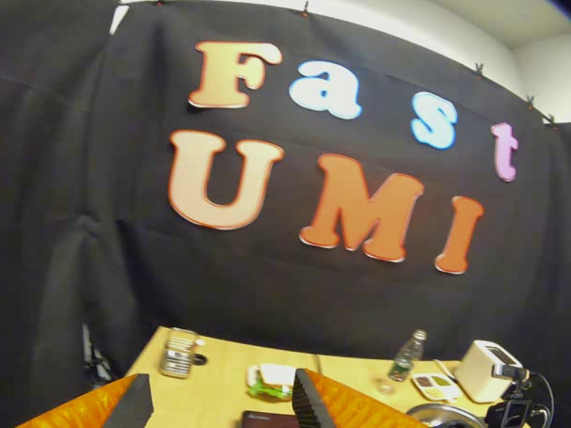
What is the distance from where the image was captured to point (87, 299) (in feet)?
2.571

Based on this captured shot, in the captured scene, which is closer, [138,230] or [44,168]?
[44,168]

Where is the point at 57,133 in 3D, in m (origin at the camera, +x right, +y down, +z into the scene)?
(-0.538, -0.249, 0.561)

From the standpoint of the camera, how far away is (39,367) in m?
0.477

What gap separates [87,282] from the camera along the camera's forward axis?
77.1 centimetres

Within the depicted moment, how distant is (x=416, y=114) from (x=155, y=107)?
83.1 cm

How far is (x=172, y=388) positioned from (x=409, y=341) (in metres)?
0.579

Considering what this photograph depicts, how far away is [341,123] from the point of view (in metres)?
0.866

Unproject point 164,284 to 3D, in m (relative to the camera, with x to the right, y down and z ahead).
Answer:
(-0.367, 0.245, 0.841)

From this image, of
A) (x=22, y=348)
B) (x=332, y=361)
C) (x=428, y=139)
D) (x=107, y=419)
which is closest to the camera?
(x=107, y=419)

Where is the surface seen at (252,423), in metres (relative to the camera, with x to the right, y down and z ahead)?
(-0.033, 0.404, 0.397)

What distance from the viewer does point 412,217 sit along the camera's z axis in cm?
89.5

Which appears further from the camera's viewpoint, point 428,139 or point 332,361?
point 428,139

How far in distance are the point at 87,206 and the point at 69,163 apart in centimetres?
17.4

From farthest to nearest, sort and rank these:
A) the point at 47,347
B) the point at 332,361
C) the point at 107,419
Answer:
1. the point at 332,361
2. the point at 47,347
3. the point at 107,419

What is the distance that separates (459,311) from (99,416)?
1169 mm

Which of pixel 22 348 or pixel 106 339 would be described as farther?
pixel 106 339

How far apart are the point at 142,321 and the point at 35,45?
1.010 m

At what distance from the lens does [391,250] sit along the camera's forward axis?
892 mm

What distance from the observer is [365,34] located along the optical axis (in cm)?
88.8

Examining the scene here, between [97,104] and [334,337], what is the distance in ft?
3.603

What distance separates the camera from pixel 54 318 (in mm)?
573

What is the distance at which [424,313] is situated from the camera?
3.013ft
